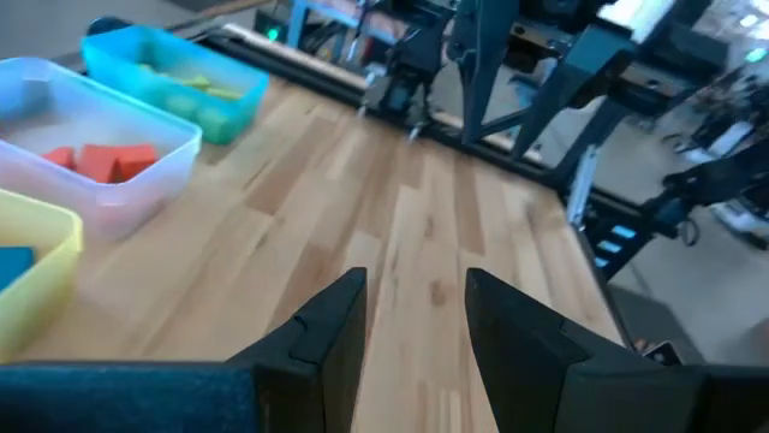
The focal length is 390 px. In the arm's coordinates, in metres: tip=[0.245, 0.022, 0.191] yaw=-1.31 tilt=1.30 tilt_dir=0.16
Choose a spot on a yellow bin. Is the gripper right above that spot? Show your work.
Yellow bin: at (41, 226)
Going straight down, the gripper lands: below the image
Error right in the image ~ -0.201 m
Error up in the image ~ 0.124 m
Image right, in the arm's axes = (cos(yaw), sin(yaw)) = (cos(-1.31), sin(-1.31)) = (0.258, -0.966)
Image up, in the arm's axes = (-sin(yaw), cos(yaw)) = (0.966, 0.258)
Move = error right * image right + error up * image up = -0.201 * (0.258, -0.966) + 0.124 * (0.966, 0.258) = (0.068, 0.226) m
Goal = tip + move = (0.245, 0.022) + (0.068, 0.226) = (0.313, 0.248) m
Length of the move = sqrt(0.068**2 + 0.226**2) = 0.236 m
Lined up (within 0.02 m)? 0.236 >= 0.02, so no
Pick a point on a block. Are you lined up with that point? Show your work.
Block: at (97, 164)
Going straight down, the gripper lands: below the image
Error right in the image ~ -0.237 m
Error up in the image ~ 0.245 m
Image right, in the arm's axes = (cos(yaw), sin(yaw)) = (cos(-1.31), sin(-1.31)) = (0.258, -0.966)
Image up, in the arm's axes = (-sin(yaw), cos(yaw)) = (0.966, 0.258)
Move = error right * image right + error up * image up = -0.237 * (0.258, -0.966) + 0.245 * (0.966, 0.258) = (0.176, 0.292) m
Goal = tip + move = (0.245, 0.022) + (0.176, 0.292) = (0.421, 0.314) m
Length of the move = sqrt(0.176**2 + 0.292**2) = 0.341 m
Lined up (within 0.02 m)? 0.341 >= 0.02, so no
